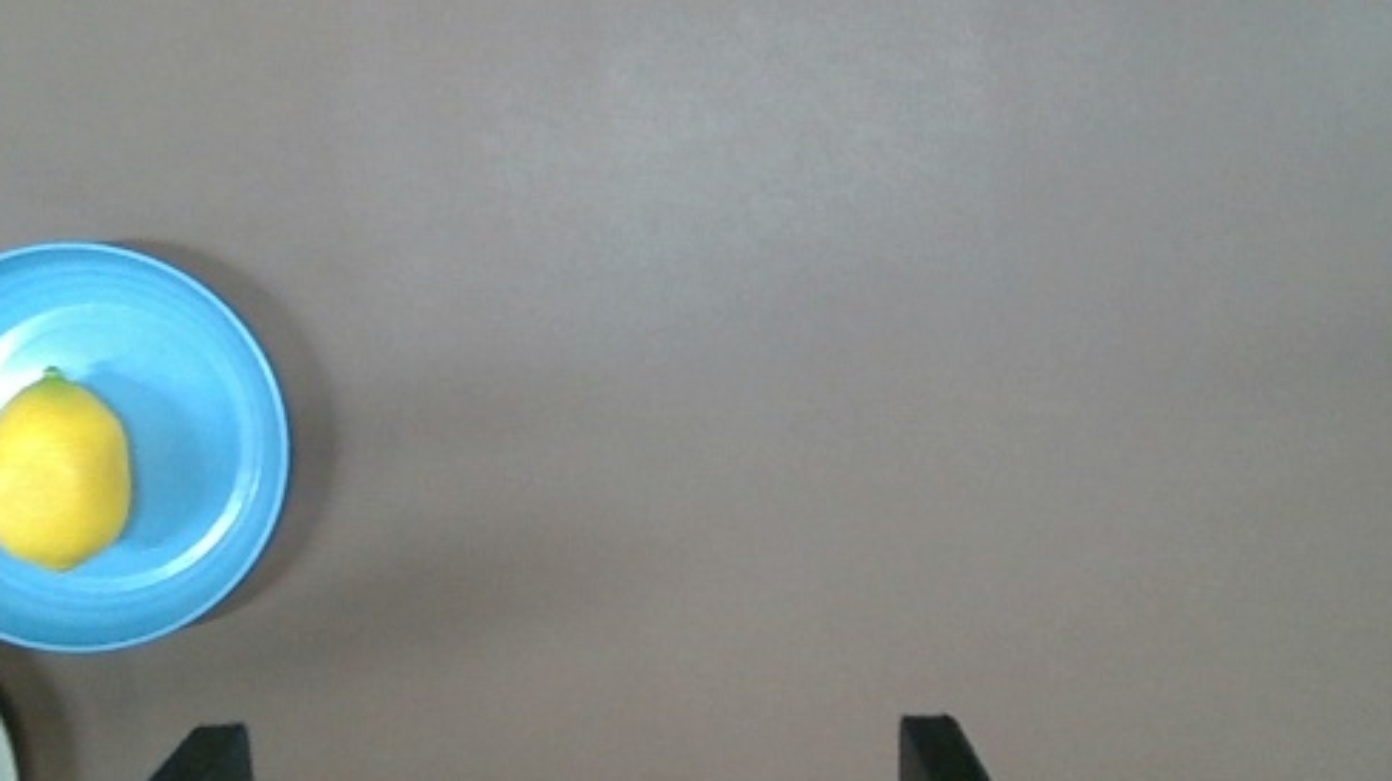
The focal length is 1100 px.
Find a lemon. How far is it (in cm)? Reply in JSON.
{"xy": [55, 487], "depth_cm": 48.9}
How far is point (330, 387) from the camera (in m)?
0.56
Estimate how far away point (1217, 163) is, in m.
0.59
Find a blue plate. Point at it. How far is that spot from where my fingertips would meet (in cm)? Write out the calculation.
Where the fingertips would meet: pixel (578, 734), depth ≈ 16.4 cm
Blue plate: pixel (98, 313), depth ≈ 54.0 cm
Forward = object depth − fingertip depth = 54.0 − 16.4 = 37.6 cm
Right of the fingertips ≈ -26.2 cm
Down from the fingertips ≈ -7.0 cm
Distance = √(forward² + right² + down²) = √(37.6² + (-26.2)² + (-7.0)²) = 46.4 cm
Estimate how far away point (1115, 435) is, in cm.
59.6
